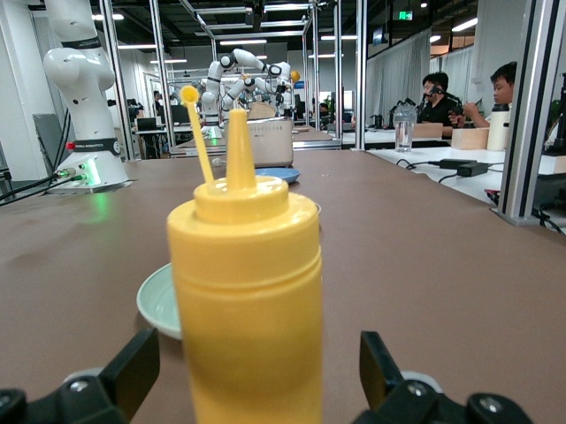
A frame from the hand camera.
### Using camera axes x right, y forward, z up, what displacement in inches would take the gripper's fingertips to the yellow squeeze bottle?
(-0.1, -2.0, 1.9)

